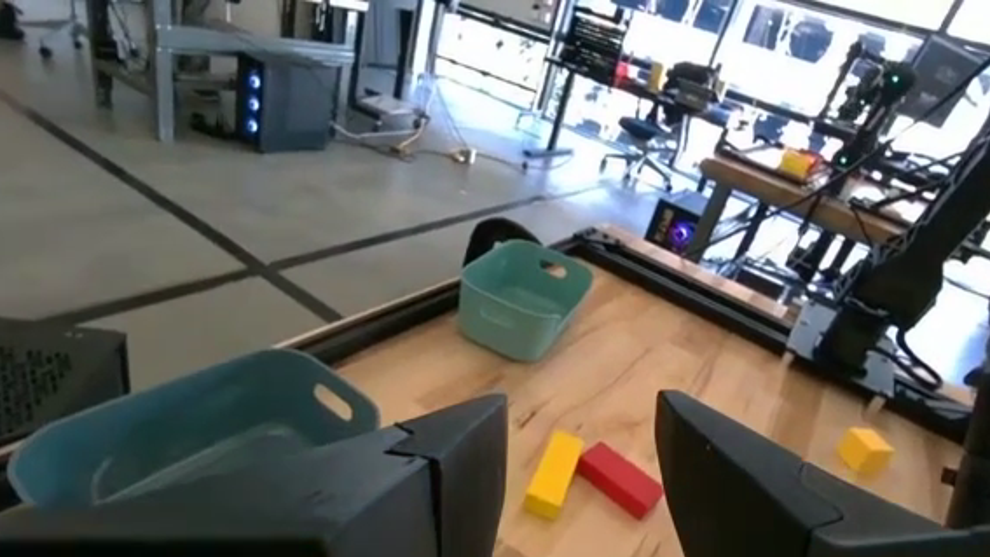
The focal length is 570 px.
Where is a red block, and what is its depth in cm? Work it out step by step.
Location: (605, 468)
Endpoints: (585, 454), (654, 505)
Size in pixels = sqrt((654 - 585)**2 + (505 - 454)**2) = 86 px
True size ~ 6.0 cm
Depth = focal length * true size / size in pixels = 570 * 6.0 / 86 = 39.8 cm
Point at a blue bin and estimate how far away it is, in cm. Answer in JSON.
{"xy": [236, 416], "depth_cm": 35.5}
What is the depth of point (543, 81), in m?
4.86
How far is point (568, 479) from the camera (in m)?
0.40
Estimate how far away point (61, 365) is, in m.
0.73
